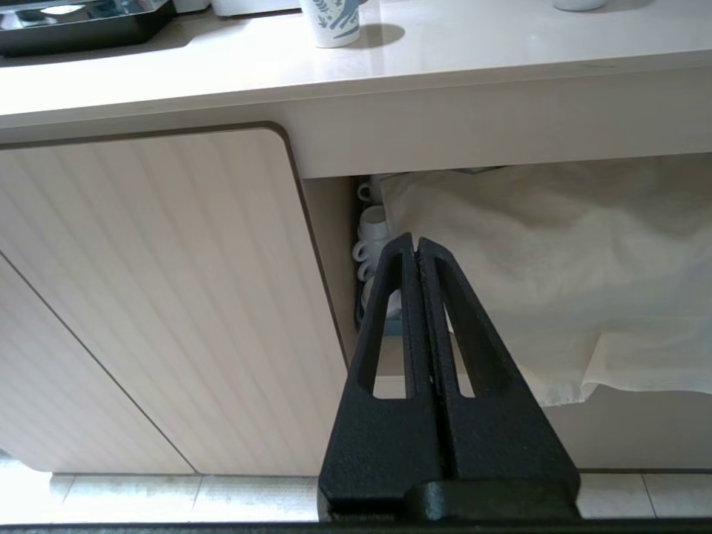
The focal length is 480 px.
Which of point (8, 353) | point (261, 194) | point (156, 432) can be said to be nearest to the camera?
point (261, 194)

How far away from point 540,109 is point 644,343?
479 millimetres

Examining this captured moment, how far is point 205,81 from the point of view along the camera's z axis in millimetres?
488

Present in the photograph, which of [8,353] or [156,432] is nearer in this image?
[8,353]

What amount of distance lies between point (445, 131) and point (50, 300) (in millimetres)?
601

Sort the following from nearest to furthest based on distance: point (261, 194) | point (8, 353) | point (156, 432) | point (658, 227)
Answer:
1. point (261, 194)
2. point (658, 227)
3. point (8, 353)
4. point (156, 432)

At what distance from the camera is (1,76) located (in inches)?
23.36

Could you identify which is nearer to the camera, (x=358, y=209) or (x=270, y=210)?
(x=270, y=210)

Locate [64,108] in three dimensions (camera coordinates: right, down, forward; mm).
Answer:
(-289, -157, 490)

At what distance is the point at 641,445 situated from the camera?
899 mm

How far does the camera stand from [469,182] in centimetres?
79.0

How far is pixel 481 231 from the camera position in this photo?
75.0 cm

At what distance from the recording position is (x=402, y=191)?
798 millimetres

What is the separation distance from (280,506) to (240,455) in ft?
0.528

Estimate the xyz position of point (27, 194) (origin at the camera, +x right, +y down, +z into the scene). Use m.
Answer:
(-0.376, -0.083, 0.567)

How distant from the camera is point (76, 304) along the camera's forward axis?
2.308 feet

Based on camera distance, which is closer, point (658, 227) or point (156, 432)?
point (658, 227)

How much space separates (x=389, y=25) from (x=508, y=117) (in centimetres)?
18.4

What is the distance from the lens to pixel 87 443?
3.442ft

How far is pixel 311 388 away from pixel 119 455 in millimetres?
570

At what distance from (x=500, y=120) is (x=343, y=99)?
0.153 m

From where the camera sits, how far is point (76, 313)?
2.366 ft

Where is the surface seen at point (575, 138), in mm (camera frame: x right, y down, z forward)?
(218, -128, 471)
